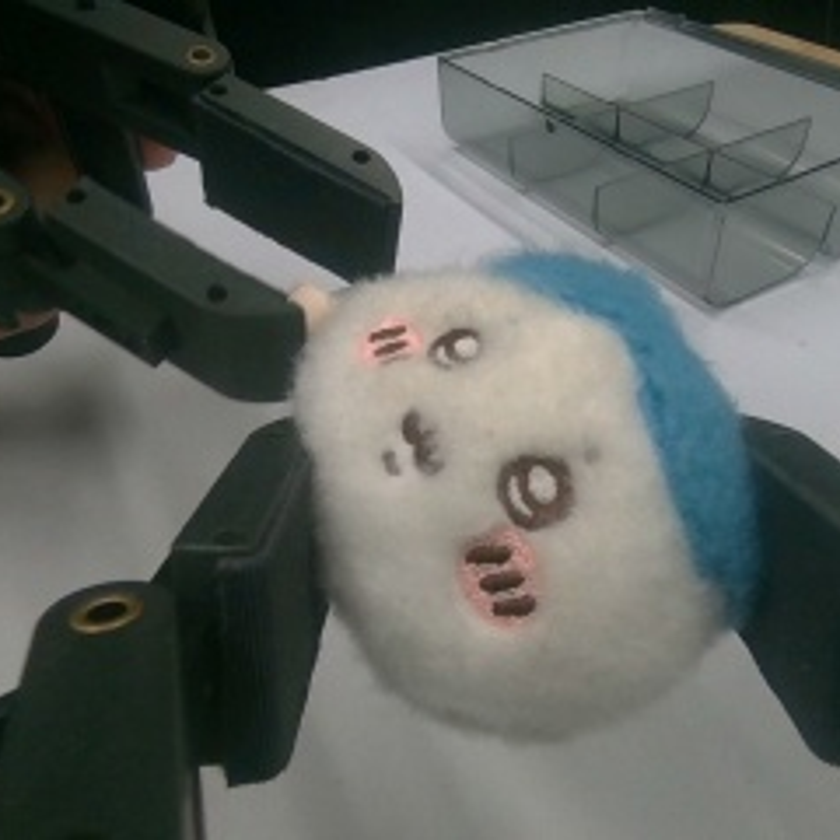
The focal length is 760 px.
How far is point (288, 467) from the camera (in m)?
0.076
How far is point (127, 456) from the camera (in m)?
0.225
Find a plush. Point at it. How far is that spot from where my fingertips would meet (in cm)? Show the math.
Where the fingertips would meet: at (497, 464), depth: about 11.2 cm
Plush: at (516, 421), depth: about 7.1 cm
Ahead = object depth - fingertip depth = 7.1 - 11.2 = -4.1 cm
Right of the fingertips: about -0.1 cm
Down from the fingertips: about -0.6 cm
Straight-line distance = sqrt(ahead^2 + right^2 + down^2) = sqrt((-4.1)^2 + (-0.1)^2 + (-0.6)^2) = 4.1 cm
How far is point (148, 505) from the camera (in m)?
0.210
